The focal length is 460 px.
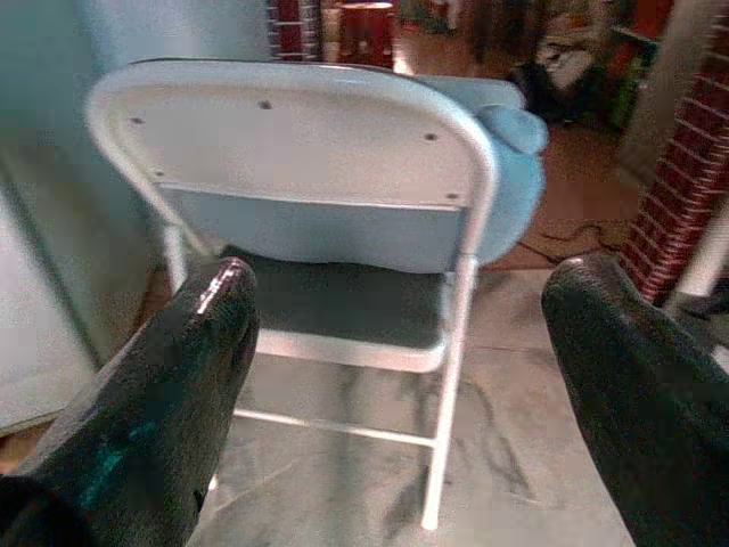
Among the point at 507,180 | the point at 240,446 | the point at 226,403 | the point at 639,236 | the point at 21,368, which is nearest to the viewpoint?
the point at 226,403

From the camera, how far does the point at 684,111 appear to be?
1.09 metres

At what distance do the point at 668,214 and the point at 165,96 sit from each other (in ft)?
3.88

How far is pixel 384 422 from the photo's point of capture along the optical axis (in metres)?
0.95

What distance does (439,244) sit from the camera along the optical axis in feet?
2.00

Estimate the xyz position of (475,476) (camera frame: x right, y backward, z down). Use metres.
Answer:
(0.208, -0.860, 0.391)

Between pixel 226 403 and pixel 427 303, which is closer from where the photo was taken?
pixel 226 403

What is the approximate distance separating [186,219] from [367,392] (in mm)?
565

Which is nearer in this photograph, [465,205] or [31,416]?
[465,205]

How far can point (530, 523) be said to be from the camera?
0.80m

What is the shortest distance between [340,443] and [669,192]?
99.3 centimetres

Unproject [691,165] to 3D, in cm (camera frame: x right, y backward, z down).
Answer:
(75.3, -105.6, -23.5)

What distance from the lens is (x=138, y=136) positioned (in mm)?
478

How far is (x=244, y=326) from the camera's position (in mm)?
87

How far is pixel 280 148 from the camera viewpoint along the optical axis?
1.501 feet

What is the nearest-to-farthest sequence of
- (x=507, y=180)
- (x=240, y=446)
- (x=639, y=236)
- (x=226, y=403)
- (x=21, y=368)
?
(x=226, y=403), (x=507, y=180), (x=21, y=368), (x=240, y=446), (x=639, y=236)

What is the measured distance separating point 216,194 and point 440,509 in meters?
0.66

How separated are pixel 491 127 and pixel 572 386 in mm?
426

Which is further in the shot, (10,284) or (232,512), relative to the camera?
(232,512)

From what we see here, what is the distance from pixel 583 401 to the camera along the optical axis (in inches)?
3.37

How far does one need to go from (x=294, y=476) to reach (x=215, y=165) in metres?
0.62

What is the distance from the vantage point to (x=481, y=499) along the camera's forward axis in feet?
2.72

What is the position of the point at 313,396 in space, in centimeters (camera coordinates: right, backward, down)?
(-11.0, -100.2, 27.8)
